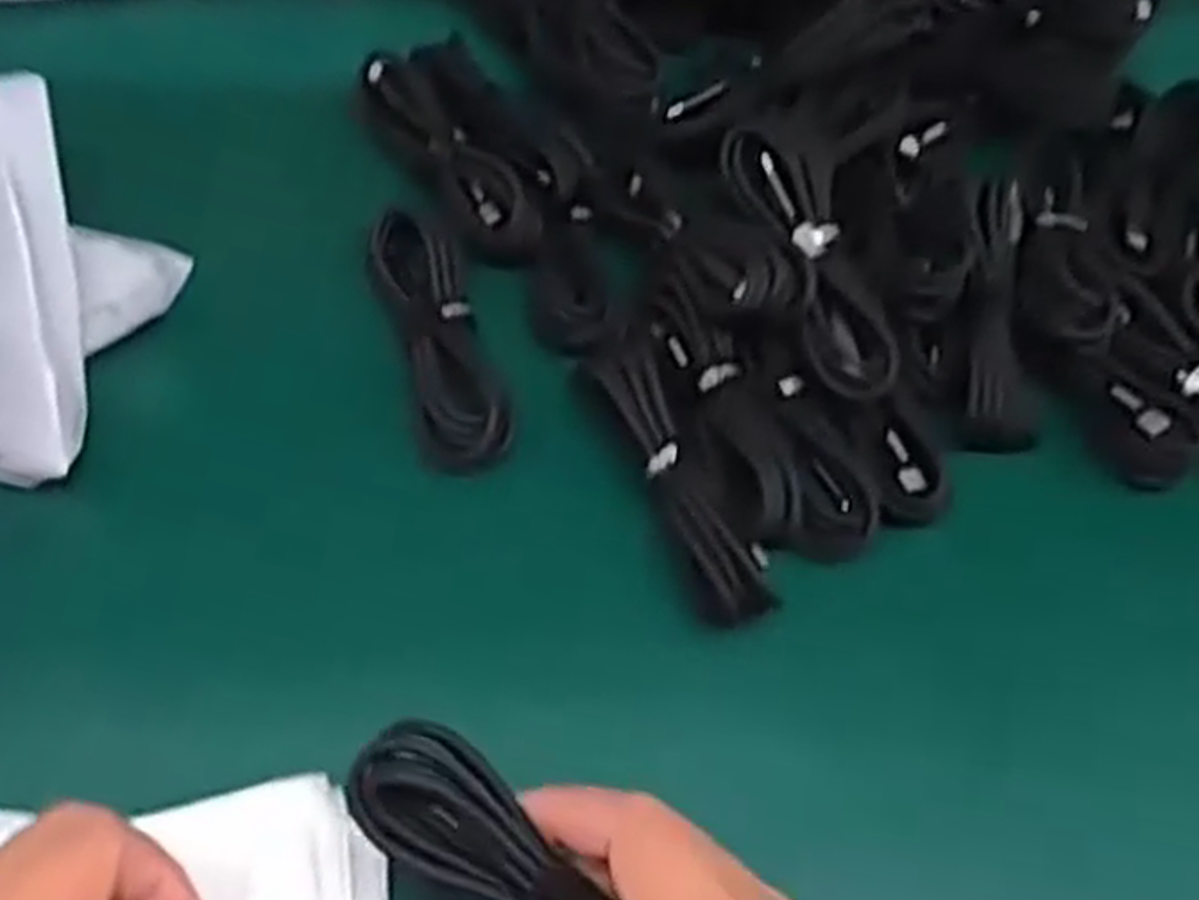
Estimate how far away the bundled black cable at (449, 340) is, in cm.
47.2
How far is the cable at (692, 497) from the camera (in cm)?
44.3
